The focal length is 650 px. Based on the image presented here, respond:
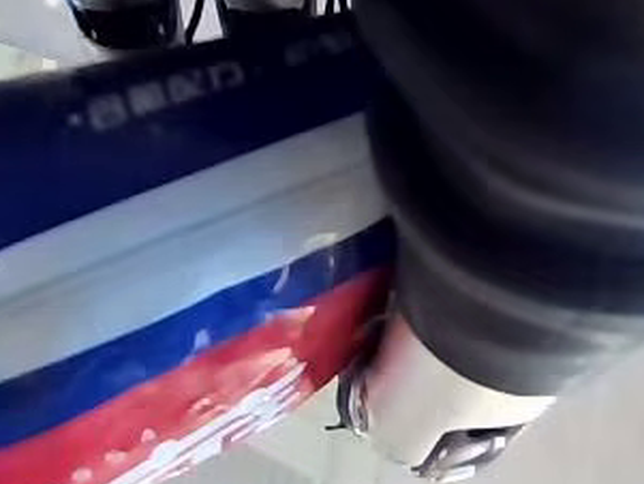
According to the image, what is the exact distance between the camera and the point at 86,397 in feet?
0.24

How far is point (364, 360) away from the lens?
0.10 meters

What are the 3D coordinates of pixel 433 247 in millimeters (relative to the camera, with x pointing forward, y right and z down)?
(64, 11, 1)

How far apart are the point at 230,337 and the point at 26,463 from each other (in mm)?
25

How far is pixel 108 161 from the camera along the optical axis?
72 mm

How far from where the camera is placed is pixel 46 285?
0.228 feet

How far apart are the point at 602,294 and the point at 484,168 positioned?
0.056ft

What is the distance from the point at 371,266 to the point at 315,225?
0.035 ft

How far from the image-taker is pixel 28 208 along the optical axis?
69 mm

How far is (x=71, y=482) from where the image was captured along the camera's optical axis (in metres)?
0.07

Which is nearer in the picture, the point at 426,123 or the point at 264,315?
the point at 426,123

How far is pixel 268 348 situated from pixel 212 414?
0.035 ft

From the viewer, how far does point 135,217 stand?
0.238ft

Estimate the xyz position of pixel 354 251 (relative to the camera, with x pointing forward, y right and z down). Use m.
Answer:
(0.083, 0.004, 0.001)

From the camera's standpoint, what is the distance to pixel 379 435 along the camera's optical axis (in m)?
0.10

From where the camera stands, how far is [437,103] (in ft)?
0.17

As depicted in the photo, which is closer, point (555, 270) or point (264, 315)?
point (555, 270)

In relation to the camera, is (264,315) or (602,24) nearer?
(602,24)

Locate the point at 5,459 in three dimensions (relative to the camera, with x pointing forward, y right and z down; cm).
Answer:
(6.9, -3.2, 2.3)

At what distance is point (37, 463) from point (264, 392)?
0.03 metres
